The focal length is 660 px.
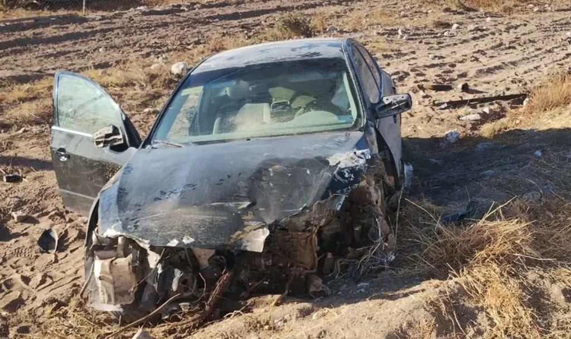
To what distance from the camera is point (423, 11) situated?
2042cm

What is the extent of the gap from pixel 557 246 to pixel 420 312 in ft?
4.51

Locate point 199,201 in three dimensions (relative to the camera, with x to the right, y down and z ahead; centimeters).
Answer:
(-49, 18, 379)

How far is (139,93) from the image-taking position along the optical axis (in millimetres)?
10219

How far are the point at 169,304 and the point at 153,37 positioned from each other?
12433 mm

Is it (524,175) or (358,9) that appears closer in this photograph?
(524,175)

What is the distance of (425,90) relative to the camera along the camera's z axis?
10.4 metres

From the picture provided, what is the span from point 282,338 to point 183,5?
18.2 m

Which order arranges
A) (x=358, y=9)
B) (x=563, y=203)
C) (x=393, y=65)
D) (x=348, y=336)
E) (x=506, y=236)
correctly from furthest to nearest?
(x=358, y=9), (x=393, y=65), (x=563, y=203), (x=506, y=236), (x=348, y=336)

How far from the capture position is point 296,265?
387cm

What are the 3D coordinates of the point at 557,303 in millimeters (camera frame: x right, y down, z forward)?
(1615, 797, 3930)

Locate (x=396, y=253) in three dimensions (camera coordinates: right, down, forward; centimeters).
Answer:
(75, 57, 443)

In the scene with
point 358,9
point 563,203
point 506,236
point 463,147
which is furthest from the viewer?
point 358,9

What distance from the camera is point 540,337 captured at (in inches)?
143

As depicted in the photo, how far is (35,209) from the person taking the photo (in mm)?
6348

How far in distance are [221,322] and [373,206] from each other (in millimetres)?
1160

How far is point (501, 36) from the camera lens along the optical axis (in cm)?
1619

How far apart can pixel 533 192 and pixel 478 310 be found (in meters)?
2.09

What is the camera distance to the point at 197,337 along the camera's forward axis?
3652 mm

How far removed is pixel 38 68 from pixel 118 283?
981 centimetres

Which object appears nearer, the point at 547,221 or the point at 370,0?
the point at 547,221

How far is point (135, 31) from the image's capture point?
53.0 feet

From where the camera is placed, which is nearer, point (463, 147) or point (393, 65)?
point (463, 147)
